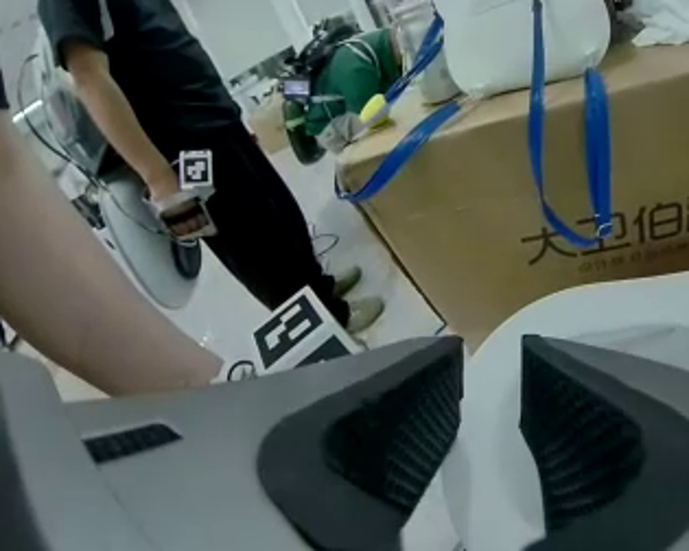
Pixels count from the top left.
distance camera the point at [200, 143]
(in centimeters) Roughly 82.6 cm from the viewpoint.
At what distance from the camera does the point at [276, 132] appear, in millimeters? The point at [276, 132] sits about 3561 mm away.
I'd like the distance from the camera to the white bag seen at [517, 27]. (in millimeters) The white bag seen at [517, 27] sits about 311 mm away.
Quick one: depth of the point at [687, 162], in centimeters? About 25.5 cm.
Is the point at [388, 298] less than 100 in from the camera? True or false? True
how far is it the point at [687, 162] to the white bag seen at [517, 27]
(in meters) Somewhere around 0.306 m.
